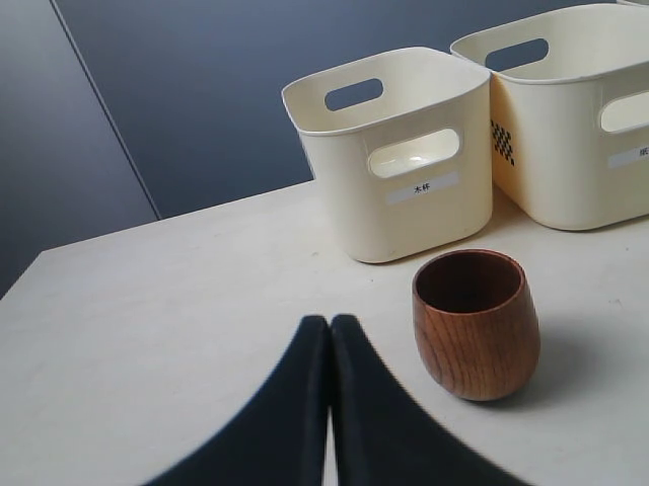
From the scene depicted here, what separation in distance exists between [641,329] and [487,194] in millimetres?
187

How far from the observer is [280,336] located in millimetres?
451

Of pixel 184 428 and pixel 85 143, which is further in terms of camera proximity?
pixel 85 143

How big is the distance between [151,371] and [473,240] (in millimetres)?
333

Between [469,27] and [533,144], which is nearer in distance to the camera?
[533,144]

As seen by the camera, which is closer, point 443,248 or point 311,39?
point 443,248

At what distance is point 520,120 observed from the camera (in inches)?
17.94

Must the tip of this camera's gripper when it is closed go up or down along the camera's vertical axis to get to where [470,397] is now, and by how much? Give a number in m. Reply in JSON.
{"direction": "down", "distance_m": 0.082}

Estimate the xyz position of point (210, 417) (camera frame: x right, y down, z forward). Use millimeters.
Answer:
(-86, 152, 387)

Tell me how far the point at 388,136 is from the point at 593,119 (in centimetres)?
16.6

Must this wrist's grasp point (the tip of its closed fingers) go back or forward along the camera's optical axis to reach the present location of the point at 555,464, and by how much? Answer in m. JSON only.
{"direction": "forward", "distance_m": 0.170}

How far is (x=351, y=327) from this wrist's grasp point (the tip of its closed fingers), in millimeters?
13

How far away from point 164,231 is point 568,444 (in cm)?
56.4

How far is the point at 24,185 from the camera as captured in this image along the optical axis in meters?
1.016

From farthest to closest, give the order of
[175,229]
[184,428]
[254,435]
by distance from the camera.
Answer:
[175,229]
[184,428]
[254,435]

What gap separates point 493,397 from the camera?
12.41 inches

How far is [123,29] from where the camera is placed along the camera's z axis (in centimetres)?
93.2

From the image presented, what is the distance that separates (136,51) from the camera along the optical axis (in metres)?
0.948

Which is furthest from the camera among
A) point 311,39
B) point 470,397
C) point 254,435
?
point 311,39

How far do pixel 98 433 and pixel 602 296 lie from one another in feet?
1.358

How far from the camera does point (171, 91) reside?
0.986m

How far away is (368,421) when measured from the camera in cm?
7.3

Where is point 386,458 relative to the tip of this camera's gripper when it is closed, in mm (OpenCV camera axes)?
(6, -2, -56)

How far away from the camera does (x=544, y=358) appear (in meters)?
0.357

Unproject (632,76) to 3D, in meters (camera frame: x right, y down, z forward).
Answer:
(0.242, -0.113, 0.394)

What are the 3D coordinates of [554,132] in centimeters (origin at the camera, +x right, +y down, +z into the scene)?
(19.8, -7.6, 43.1)

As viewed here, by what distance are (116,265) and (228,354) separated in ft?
0.928
